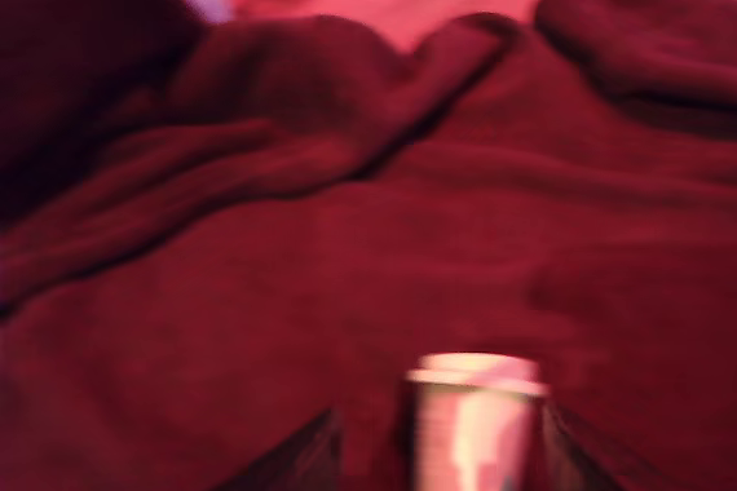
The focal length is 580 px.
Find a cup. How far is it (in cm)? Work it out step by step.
Location: (475, 398)
Opposite edges: (416, 441), (528, 441)
Size in pixels = 528 - 416 = 112 px
Actual size ≈ 3.1 cm
Depth = focal length × actual size / size in pixels = 580 × 3.1 / 112 = 16.1 cm
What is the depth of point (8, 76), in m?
0.197
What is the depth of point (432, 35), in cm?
28.0
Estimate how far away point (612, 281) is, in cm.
21.2
